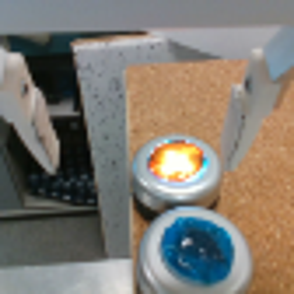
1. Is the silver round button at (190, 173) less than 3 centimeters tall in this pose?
no
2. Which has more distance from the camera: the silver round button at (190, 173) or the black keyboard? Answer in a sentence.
Between the black keyboard and the silver round button at (190, 173), the object deeper in the scene is the black keyboard.
